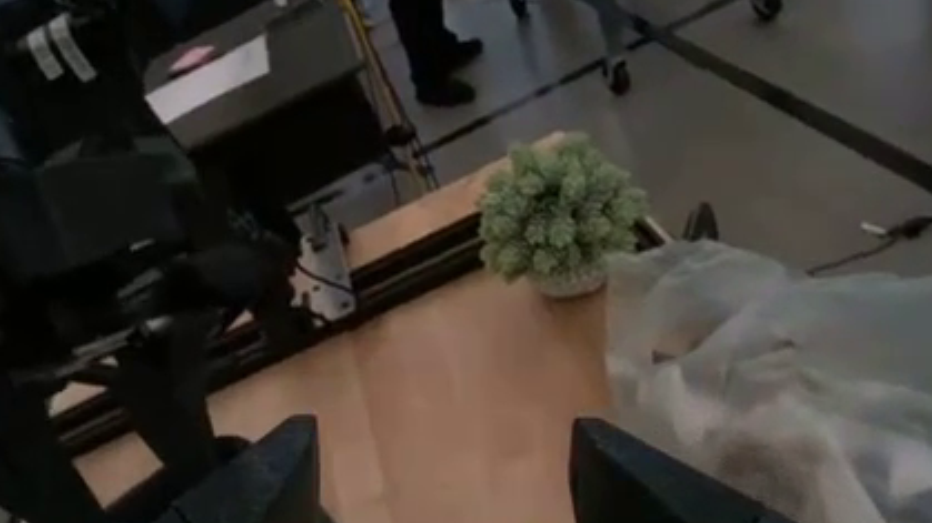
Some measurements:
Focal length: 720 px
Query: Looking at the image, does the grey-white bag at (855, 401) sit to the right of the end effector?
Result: Yes
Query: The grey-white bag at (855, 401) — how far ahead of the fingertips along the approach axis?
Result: 27.4 centimetres
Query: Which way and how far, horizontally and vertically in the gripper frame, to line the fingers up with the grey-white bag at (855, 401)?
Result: Right: 26.9 centimetres and down: 13.8 centimetres
